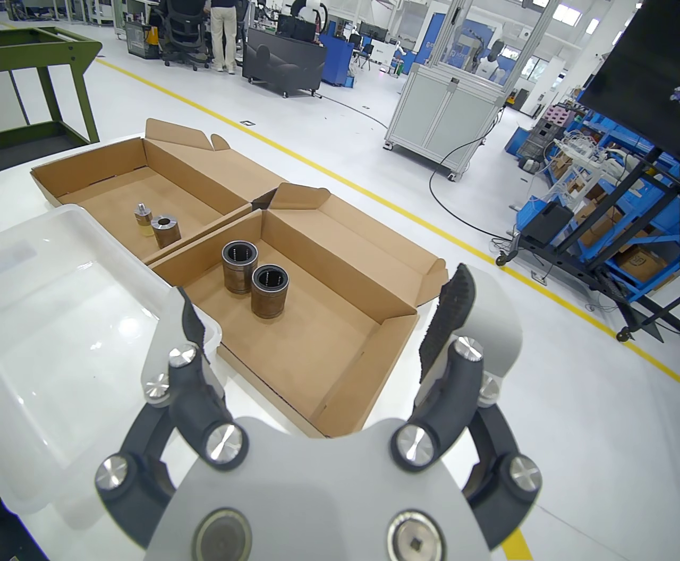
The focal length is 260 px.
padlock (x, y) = no padlock in view
range to the bearings at (239, 266) (inches) = 14.4
